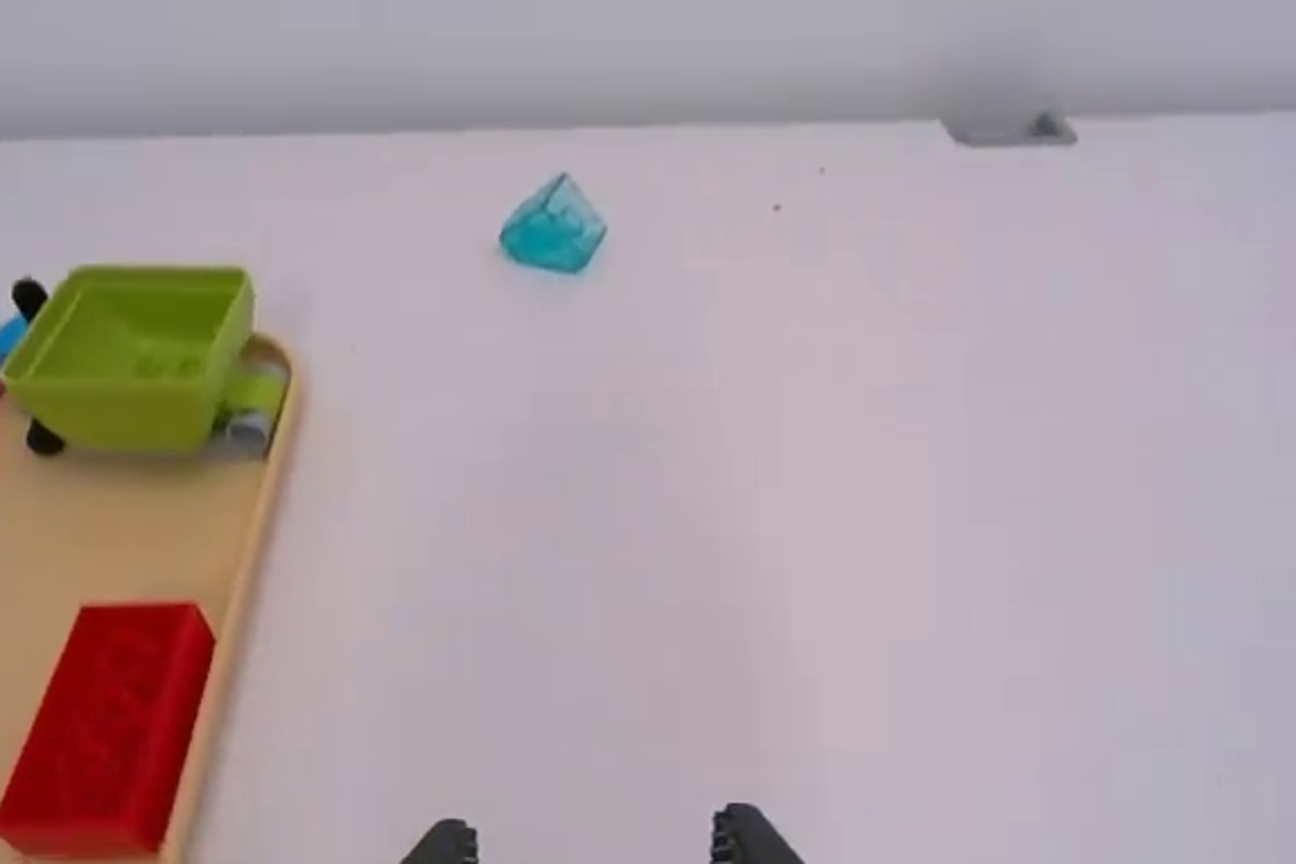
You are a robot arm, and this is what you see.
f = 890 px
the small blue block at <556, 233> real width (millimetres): 38
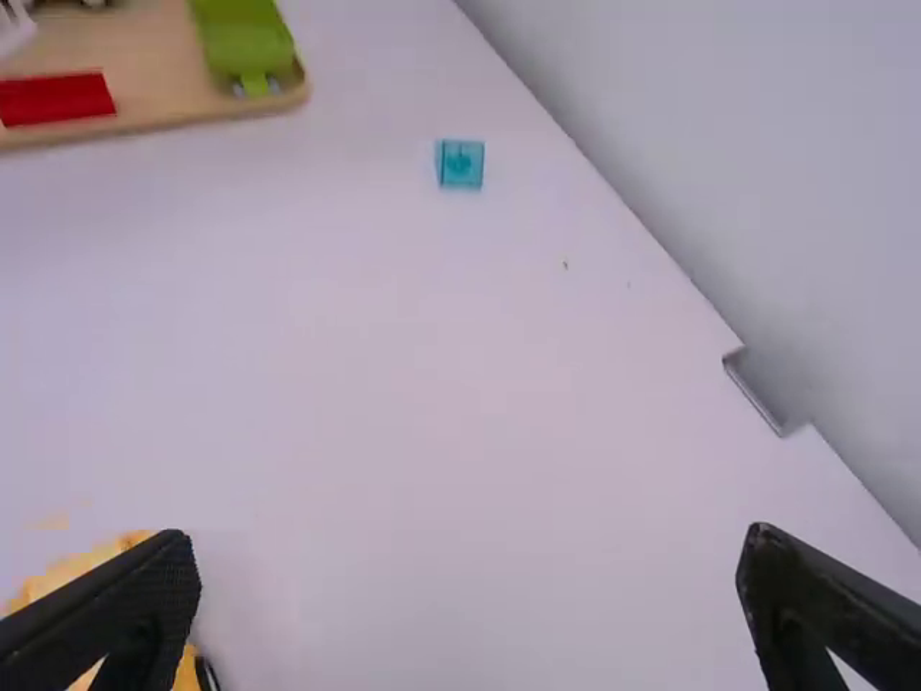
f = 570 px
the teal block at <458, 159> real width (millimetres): 36
